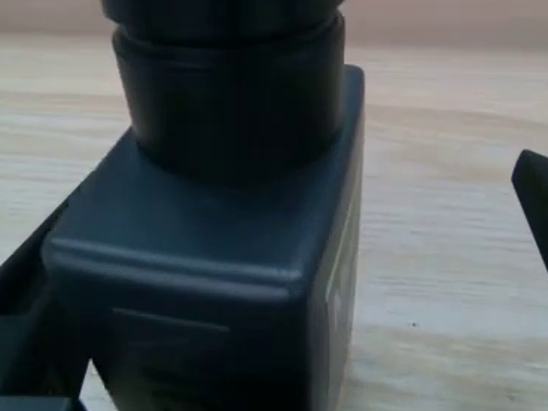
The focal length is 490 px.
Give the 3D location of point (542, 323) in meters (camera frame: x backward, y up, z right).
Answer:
(-0.161, -0.040, 0.090)

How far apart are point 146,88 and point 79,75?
29.1 cm

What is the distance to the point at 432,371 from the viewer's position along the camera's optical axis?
5.99 inches

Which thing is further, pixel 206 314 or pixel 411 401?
pixel 411 401

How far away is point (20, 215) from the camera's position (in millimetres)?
222

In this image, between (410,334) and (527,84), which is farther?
(527,84)

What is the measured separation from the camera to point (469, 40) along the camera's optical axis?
0.317 metres

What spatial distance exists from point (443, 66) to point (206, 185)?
26.9 cm

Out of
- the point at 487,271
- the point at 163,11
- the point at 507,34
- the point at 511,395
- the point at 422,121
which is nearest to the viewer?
the point at 163,11

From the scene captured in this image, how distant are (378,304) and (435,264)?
3.0 centimetres

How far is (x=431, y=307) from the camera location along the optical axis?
170 millimetres

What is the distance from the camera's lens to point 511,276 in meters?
0.176

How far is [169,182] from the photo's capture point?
67 mm

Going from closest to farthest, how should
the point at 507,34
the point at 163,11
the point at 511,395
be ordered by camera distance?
the point at 163,11 → the point at 511,395 → the point at 507,34

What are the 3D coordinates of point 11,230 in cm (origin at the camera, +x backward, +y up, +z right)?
(-21.5, -1.1, -11.3)

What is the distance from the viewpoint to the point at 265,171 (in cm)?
6.6

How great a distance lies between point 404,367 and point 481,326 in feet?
0.102

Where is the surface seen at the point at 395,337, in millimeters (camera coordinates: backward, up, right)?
(-162, -44, 41)

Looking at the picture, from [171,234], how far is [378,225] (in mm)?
152

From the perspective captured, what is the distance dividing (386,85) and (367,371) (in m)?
0.180

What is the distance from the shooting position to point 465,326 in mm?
162

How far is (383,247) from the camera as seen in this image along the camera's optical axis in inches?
7.54

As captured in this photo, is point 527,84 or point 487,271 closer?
point 487,271
